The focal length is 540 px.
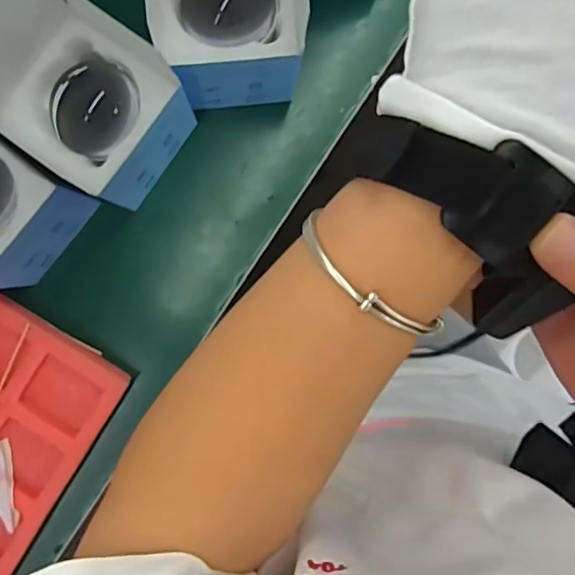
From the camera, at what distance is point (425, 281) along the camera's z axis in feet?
0.62

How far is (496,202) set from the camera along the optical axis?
0.572 ft

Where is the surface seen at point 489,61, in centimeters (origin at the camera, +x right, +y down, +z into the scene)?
(6.1, -7.0, 17.3)

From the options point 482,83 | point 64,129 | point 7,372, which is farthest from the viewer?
point 7,372

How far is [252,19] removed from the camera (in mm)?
405

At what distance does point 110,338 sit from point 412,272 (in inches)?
17.48

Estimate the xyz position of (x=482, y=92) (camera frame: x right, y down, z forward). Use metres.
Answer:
(0.059, -0.061, 0.174)

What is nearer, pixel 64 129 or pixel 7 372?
pixel 64 129

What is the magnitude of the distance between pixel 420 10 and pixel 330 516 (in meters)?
0.23

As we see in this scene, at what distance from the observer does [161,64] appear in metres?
0.36

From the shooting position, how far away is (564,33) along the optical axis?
16.3 centimetres

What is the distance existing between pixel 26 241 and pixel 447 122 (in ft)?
1.13

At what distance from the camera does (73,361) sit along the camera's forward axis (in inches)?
18.95

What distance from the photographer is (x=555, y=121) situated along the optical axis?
17.1 centimetres

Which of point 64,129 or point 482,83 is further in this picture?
point 64,129

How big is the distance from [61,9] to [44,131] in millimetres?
91

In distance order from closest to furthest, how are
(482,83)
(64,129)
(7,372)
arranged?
(482,83) → (64,129) → (7,372)

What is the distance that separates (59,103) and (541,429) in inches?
14.75

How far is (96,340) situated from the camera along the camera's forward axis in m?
0.56

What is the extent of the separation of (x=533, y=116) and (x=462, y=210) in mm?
34

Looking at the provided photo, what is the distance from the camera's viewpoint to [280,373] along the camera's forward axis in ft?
0.69

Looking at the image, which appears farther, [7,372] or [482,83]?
[7,372]

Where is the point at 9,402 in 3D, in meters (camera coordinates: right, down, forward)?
(-0.256, 0.105, 0.478)
